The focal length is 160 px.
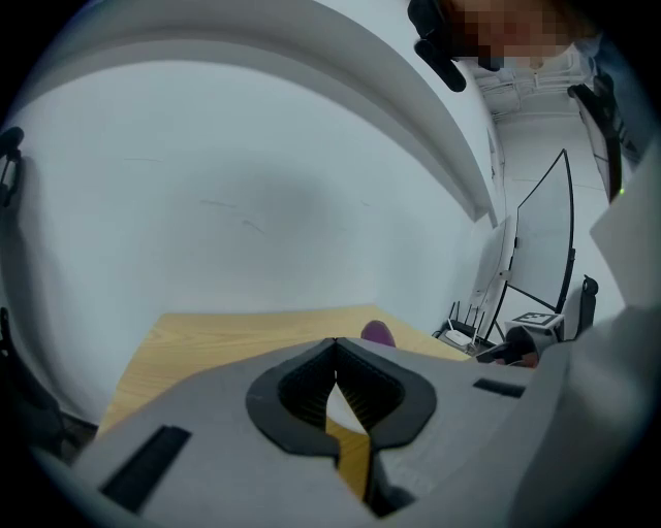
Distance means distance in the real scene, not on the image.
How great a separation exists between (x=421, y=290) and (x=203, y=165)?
3.181 feet

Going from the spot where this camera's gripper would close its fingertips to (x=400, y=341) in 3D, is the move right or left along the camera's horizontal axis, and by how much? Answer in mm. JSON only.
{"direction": "right", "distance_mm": 153}

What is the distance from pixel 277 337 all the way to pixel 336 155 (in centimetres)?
47.1

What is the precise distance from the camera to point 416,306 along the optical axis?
30.09 inches

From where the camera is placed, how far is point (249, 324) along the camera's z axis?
307 mm

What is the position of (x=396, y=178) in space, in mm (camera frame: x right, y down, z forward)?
(235, -310, 505)

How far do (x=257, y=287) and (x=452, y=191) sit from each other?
1152 mm

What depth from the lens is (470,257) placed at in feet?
3.923

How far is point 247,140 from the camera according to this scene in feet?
0.871

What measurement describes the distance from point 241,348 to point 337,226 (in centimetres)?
36.1

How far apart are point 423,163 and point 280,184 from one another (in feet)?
2.159

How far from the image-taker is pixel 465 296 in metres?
1.209

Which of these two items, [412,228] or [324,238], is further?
[412,228]

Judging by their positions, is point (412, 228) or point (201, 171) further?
point (412, 228)

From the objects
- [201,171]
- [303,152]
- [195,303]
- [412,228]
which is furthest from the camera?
[412,228]

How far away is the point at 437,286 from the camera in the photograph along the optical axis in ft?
2.818

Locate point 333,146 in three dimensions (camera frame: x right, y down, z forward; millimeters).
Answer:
(4, -318, 366)

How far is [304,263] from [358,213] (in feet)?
0.722

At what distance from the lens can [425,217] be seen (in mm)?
643

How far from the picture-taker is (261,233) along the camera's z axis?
1.086ft

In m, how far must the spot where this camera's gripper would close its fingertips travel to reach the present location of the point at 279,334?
0.239

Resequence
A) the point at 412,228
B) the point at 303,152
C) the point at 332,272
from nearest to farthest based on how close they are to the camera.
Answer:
the point at 303,152, the point at 332,272, the point at 412,228

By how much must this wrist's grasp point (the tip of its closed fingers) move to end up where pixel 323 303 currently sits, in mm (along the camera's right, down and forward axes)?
(-31, 66, 342)

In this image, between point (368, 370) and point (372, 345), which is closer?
point (368, 370)

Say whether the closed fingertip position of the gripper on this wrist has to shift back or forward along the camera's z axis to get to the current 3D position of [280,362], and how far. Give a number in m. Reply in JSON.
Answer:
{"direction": "back", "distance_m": 0.037}

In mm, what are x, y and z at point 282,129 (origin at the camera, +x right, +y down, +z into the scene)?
(-117, -320, 294)

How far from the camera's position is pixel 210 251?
0.924 feet
